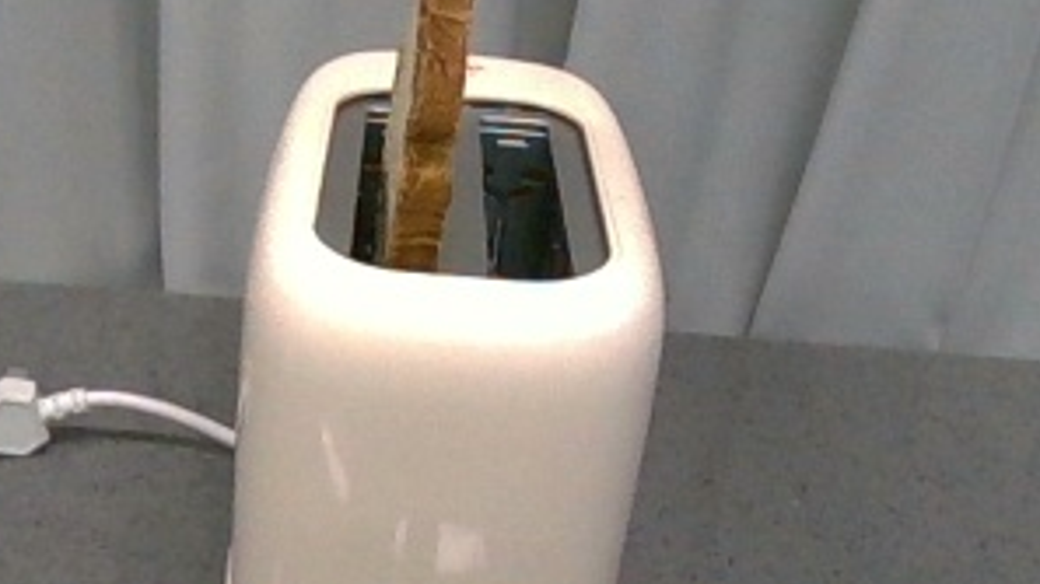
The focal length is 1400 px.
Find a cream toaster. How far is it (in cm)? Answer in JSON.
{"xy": [446, 414], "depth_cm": 40.5}
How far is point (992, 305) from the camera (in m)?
0.706
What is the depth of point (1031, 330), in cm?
71.2
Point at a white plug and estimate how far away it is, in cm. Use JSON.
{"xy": [15, 414], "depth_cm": 59.3}
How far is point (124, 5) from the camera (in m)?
0.657
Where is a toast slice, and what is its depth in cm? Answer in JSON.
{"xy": [432, 110], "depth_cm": 39.2}
